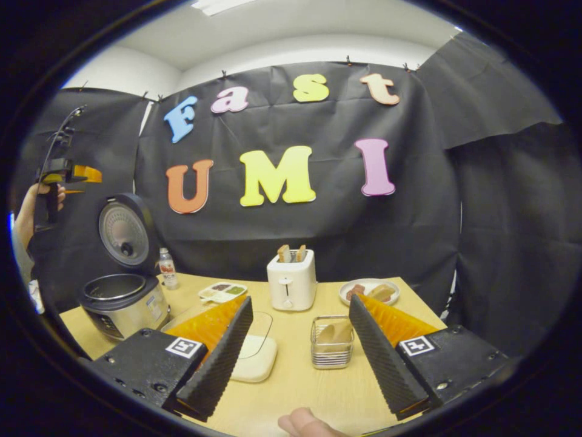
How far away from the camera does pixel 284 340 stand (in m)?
0.386

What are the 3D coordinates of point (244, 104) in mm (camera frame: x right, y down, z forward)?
(-271, -744, 922)

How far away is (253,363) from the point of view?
253 mm

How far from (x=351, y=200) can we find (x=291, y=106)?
0.660 metres

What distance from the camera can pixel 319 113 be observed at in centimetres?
88.2

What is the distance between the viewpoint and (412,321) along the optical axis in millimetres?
88

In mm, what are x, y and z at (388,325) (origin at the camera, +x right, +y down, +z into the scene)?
(58, 73, 91)

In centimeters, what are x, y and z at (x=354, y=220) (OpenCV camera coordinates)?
(29.1, 1.0, 86.6)

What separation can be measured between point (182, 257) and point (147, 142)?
2.990ft

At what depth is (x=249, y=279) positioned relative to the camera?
3.028 ft

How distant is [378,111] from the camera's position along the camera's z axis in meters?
0.827

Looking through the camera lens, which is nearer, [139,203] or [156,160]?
[139,203]

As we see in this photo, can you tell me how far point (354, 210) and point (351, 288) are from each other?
406 mm

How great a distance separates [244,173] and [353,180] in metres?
0.530

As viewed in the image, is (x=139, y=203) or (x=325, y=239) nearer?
(x=139, y=203)

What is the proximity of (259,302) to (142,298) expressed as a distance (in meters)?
0.388

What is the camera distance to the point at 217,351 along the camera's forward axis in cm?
7.0

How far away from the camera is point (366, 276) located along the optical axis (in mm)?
875

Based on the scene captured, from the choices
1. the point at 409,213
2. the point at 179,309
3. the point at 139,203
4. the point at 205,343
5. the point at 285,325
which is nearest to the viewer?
the point at 205,343

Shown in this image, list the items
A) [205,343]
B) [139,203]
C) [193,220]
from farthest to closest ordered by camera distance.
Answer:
1. [193,220]
2. [139,203]
3. [205,343]

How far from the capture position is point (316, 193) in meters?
0.894

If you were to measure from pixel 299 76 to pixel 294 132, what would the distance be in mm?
486
